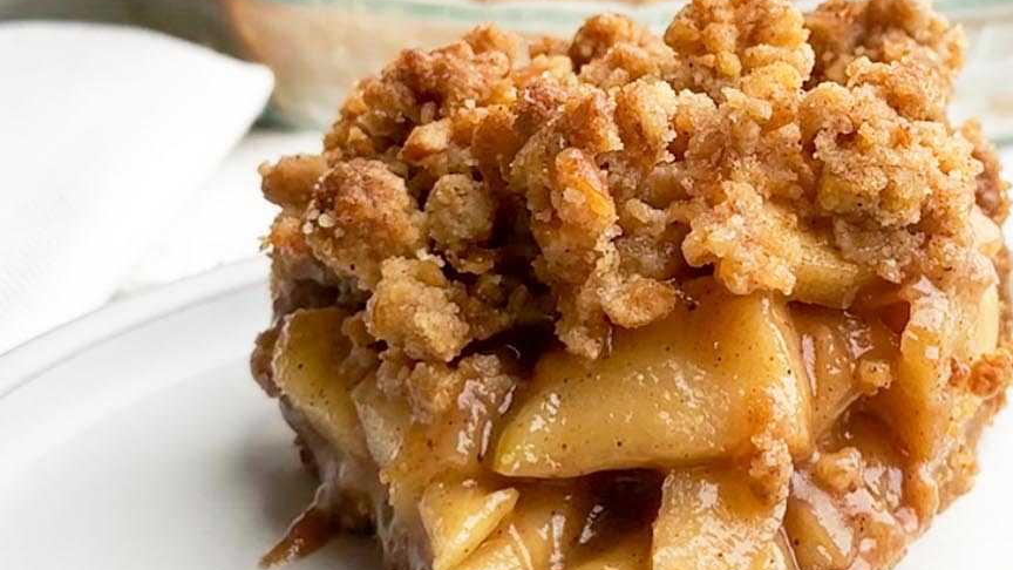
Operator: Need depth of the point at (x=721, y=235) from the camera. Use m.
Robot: About 0.425m from the camera.
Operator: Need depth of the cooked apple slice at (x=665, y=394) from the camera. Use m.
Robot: About 0.430m from the camera.
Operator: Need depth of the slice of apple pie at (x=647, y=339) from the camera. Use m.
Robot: About 0.432m from the camera.
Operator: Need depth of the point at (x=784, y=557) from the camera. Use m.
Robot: About 0.438m from the camera.
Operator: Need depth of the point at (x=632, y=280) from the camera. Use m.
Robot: About 0.429m from the camera.
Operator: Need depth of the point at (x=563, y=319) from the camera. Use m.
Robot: About 0.432m from the camera.
